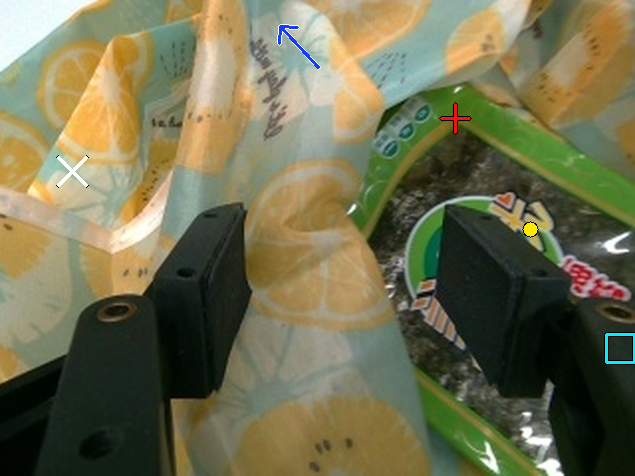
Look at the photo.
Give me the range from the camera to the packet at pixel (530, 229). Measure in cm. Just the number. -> 14.2
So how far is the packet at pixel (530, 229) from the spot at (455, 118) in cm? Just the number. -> 4.8
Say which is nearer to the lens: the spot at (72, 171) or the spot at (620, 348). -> spot at (620, 348)
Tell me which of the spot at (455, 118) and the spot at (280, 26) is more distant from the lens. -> spot at (455, 118)
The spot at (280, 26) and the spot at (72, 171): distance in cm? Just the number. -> 8.0
